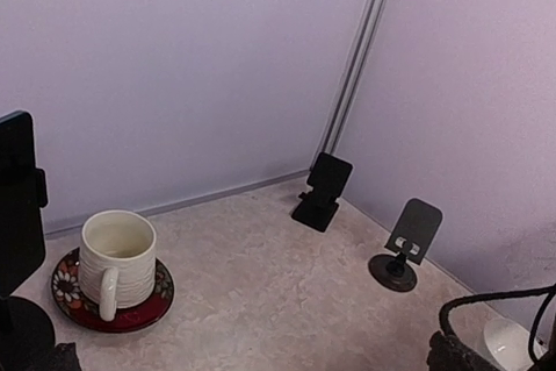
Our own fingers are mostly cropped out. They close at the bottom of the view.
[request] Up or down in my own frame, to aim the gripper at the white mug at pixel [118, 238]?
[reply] Down
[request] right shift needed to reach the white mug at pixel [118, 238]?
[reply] No
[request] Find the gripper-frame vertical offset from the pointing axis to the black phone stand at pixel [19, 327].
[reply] Down 247 millimeters
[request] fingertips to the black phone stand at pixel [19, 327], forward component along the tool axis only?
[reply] 206 millimeters
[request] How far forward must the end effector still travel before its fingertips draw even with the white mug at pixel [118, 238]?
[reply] 347 millimeters
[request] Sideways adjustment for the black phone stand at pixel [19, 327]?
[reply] Left 261 millimeters
